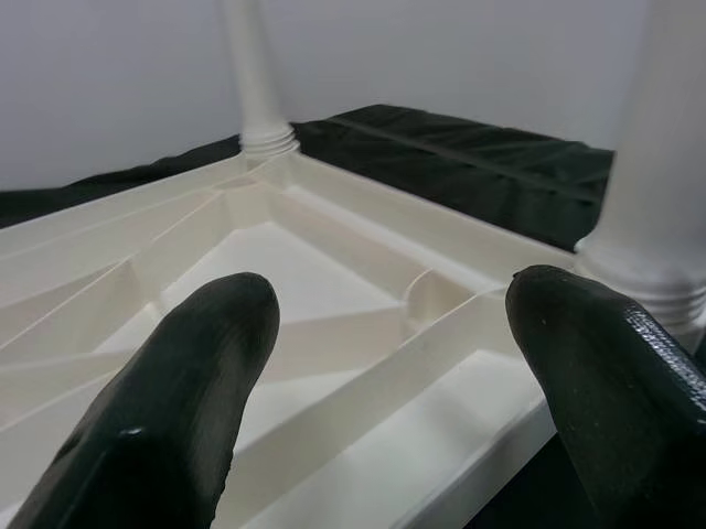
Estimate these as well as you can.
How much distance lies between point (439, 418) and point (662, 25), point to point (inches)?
5.7 inches
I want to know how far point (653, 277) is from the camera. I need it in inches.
6.4 inches
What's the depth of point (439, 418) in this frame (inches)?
6.4 inches
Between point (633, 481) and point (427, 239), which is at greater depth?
Point (427, 239)
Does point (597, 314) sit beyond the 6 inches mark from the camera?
No
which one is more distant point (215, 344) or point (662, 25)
Point (662, 25)
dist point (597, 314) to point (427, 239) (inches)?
7.9 inches
